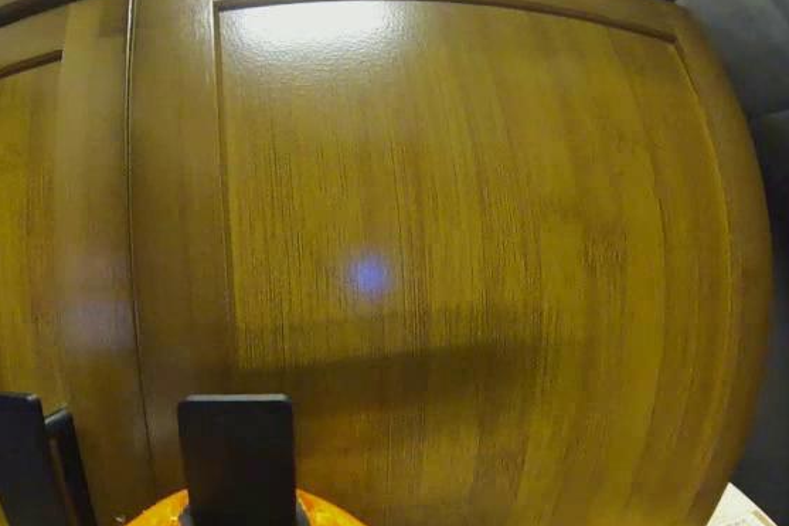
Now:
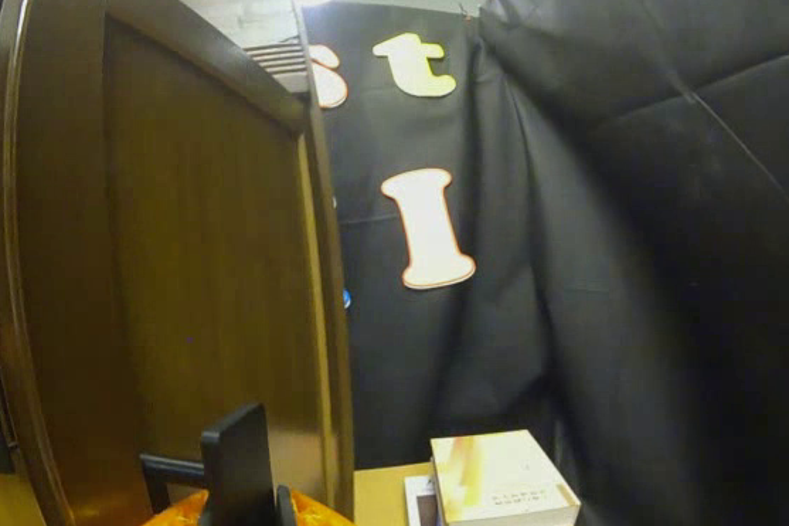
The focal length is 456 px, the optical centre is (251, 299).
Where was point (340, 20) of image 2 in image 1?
out of view
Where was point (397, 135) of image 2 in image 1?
hidden
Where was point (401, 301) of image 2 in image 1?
hidden
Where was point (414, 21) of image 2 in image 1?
out of view
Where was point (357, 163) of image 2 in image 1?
hidden
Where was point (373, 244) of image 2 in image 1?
hidden
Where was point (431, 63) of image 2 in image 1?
hidden
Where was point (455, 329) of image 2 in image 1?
hidden
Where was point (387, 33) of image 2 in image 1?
out of view
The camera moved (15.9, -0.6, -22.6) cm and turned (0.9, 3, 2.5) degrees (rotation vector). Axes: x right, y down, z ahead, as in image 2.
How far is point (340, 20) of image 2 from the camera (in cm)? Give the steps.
Match in image 1: out of view, so can't triangulate
Estimated depth ≈ 110.8 cm
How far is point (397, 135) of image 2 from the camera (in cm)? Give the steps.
Match in image 1: hidden, so can't triangulate
Estimated depth ≈ 103.6 cm
